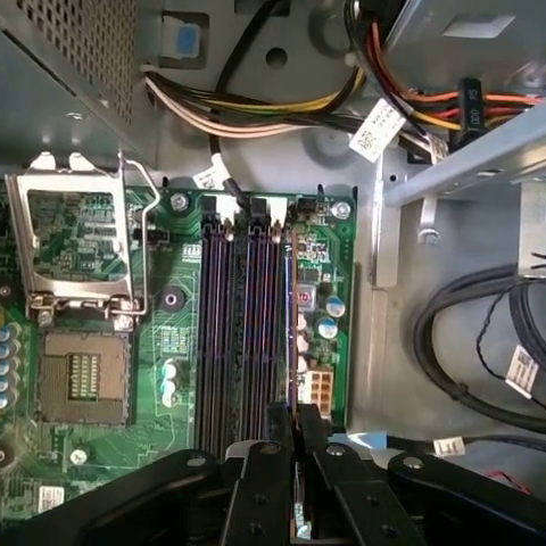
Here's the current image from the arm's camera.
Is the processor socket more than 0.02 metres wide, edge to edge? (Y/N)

Y

